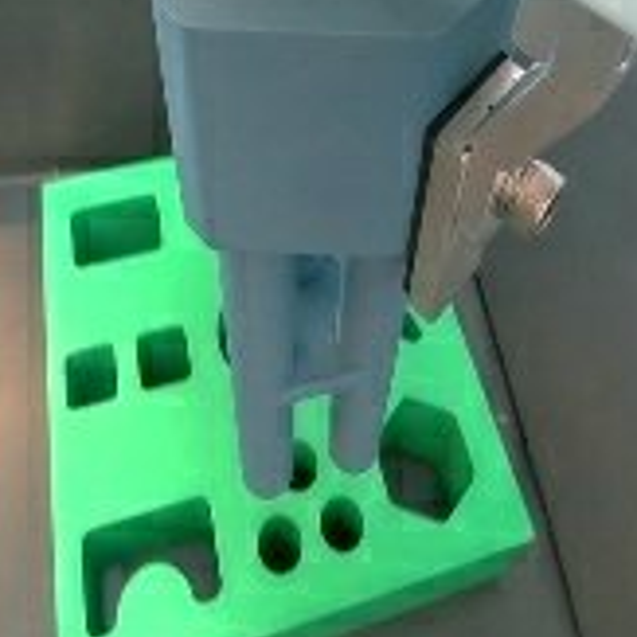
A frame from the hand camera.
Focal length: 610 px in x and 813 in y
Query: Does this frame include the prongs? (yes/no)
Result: Yes
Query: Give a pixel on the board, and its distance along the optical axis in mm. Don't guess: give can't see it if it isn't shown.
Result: [123, 447], 309 millimetres
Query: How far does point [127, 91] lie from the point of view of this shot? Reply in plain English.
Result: 425 millimetres, roughly.
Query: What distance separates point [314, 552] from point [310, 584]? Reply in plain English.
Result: Roughly 11 millimetres.
